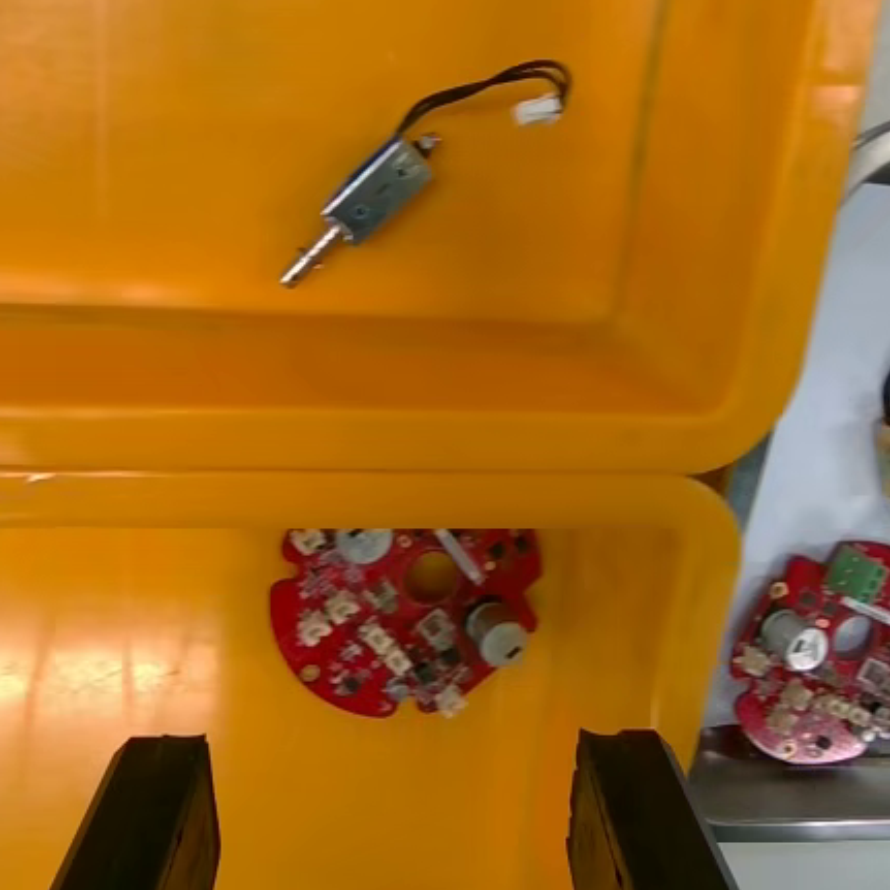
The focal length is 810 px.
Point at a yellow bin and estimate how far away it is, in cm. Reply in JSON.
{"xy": [149, 32], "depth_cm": 21.3}
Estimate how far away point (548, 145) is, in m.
0.24
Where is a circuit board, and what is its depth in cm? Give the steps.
Position in the image: (368, 624)
Edge pixels: (271, 623), (535, 623)
Size in the image = 535 - 271 = 264 px
Actual size ≈ 9.2 cm
Depth = focal length · actual size / size in the image = 810 · 9.2 / 264 = 28.2 cm
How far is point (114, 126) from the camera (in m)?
0.22
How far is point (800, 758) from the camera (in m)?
0.31
